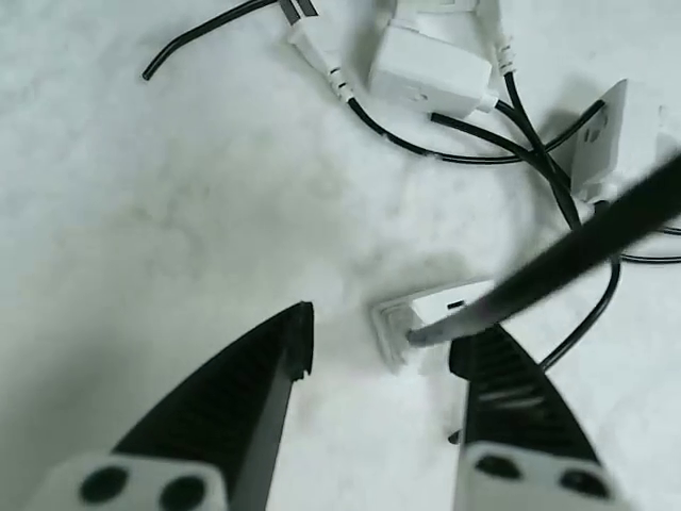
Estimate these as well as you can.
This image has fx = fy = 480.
Depth of point [604, 83] minus depth of the white tabletop @ [160, 213]? (Unit: centimeters) Answer in JSON.

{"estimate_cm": 3.9}

How far off is the white tabletop @ [160, 213] from the white rectangular outlet socket block @ [430, 69]? (Unit: centimeters) Answer in JSON.

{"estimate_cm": 12.7}

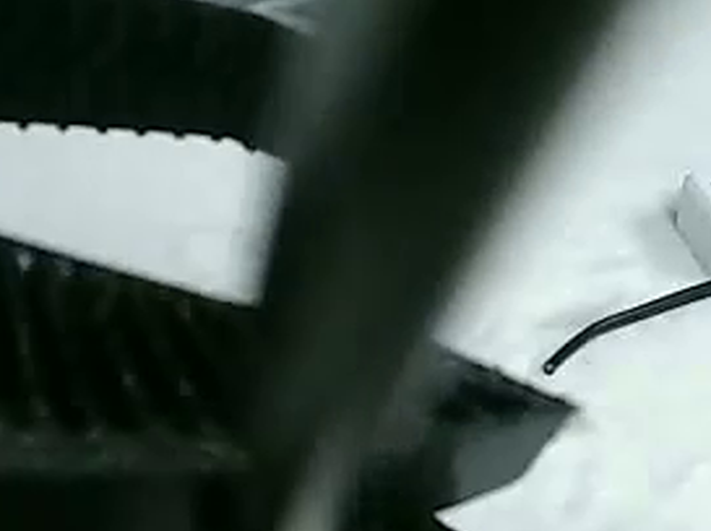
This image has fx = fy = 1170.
Depth of point [681, 399] minus depth of point [27, 357]? (Unit: centimeters) Answer in JSON.

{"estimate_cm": 23.1}

How far off is point [678, 308] from point [516, 285]? (Unit: centimeters) Answer in JSON.

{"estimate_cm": 4.6}

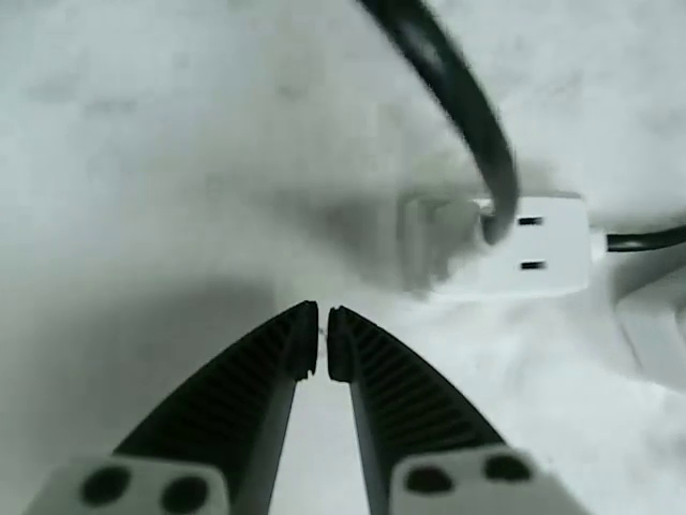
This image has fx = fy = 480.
How far off is point [558, 351] from point [311, 114]? (Unit: centimeters) Answer in JSON.

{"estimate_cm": 10.7}

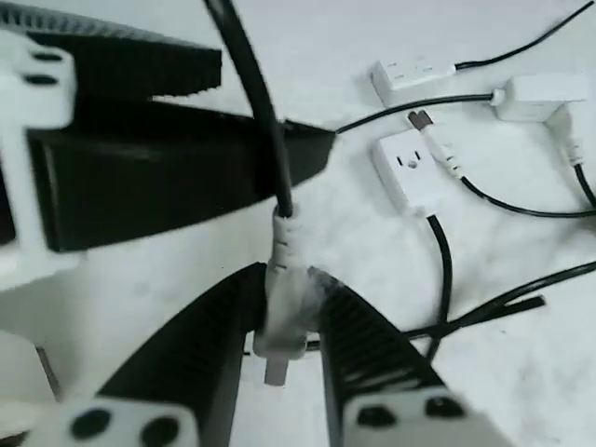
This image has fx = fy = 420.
How far off is point [60, 318] from point [370, 71]? (Unit: centimeters) Answer in JSON.

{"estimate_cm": 26.3}

